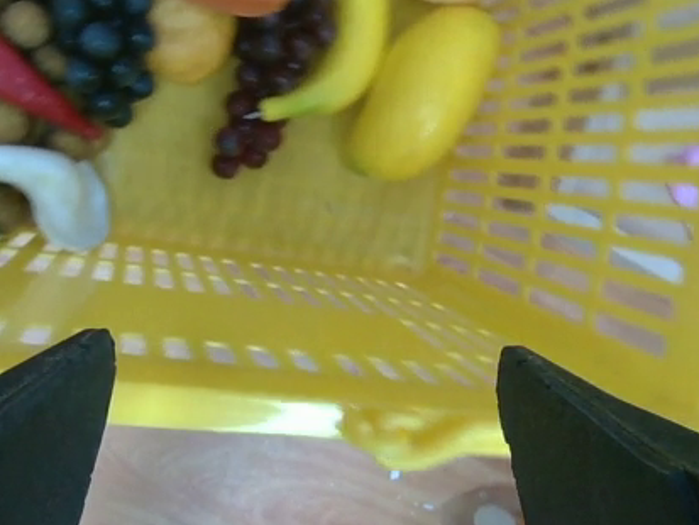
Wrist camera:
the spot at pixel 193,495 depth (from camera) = 0.443 m
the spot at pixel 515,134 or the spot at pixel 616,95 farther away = the spot at pixel 515,134
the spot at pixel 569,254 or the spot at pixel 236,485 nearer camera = the spot at pixel 569,254
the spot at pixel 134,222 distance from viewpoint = 0.404 m
